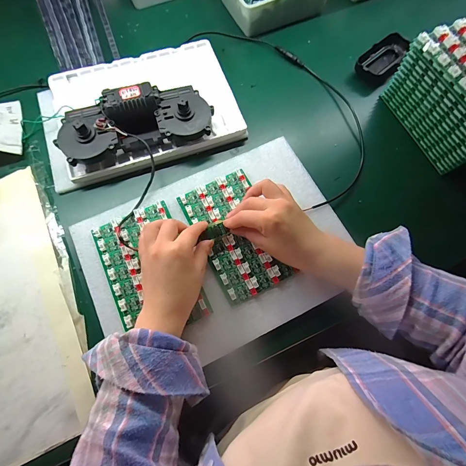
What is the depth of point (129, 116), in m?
0.40
